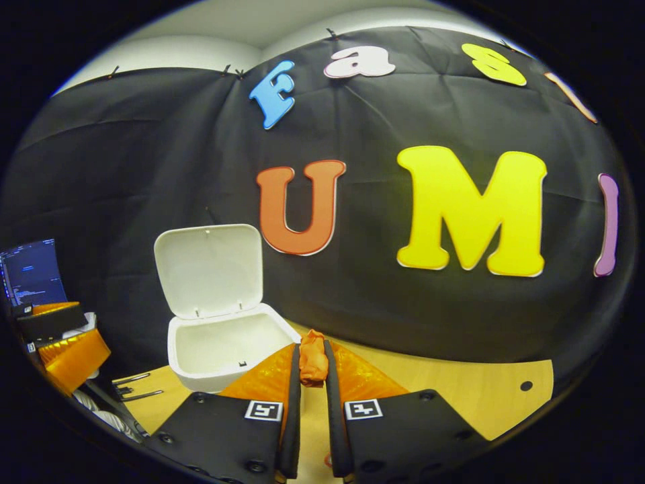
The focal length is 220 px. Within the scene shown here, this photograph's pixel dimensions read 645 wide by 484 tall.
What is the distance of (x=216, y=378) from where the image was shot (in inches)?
7.76

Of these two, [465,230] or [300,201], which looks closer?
[465,230]

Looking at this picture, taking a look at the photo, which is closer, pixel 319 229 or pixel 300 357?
pixel 300 357

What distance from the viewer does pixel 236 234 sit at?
36.4cm

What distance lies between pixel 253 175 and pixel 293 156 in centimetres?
18.4

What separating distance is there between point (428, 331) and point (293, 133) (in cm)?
74.1

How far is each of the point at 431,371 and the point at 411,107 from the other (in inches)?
31.66

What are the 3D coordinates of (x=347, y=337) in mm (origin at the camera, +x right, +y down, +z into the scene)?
(80, 339, 609)

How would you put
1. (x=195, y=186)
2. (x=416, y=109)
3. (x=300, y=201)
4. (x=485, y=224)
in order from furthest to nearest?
(x=195, y=186)
(x=300, y=201)
(x=416, y=109)
(x=485, y=224)

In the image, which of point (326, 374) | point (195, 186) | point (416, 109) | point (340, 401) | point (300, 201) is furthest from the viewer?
point (195, 186)

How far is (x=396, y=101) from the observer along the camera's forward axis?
0.415m

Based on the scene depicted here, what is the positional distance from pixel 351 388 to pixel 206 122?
42.90 inches

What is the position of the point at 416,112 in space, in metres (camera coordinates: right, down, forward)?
(0.232, -0.359, 0.398)

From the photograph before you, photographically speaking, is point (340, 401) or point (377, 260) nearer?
point (340, 401)

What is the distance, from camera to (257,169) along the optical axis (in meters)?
0.671

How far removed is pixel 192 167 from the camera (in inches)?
28.11

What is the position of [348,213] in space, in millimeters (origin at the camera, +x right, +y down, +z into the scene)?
(65, -81, 528)

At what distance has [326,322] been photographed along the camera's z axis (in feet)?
2.044

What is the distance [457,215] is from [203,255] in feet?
1.675

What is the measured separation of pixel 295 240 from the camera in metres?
0.623

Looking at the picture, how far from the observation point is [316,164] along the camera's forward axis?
0.551m

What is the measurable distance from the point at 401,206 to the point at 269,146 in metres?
0.477

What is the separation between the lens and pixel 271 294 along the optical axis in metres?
0.718
